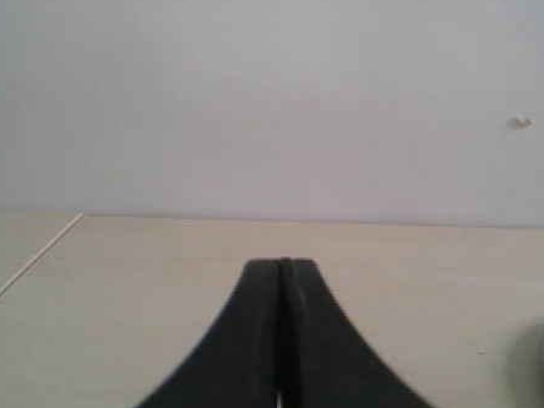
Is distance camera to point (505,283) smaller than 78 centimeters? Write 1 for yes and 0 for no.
1
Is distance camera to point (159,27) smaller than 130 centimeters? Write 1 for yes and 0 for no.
1
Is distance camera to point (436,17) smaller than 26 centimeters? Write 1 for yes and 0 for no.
0
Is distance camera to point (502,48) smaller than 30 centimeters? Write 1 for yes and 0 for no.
0
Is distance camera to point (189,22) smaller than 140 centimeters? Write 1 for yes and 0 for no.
1
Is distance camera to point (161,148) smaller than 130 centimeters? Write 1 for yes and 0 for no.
1
